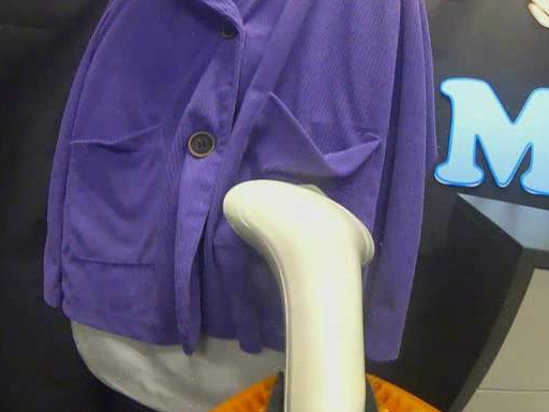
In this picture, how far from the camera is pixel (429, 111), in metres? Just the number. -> 0.308
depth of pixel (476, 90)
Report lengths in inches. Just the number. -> 27.7
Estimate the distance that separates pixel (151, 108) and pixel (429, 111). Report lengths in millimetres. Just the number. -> 264
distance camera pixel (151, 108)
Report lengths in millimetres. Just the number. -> 304
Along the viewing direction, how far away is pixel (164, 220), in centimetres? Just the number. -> 28.8
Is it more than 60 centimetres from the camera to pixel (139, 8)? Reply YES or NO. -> NO
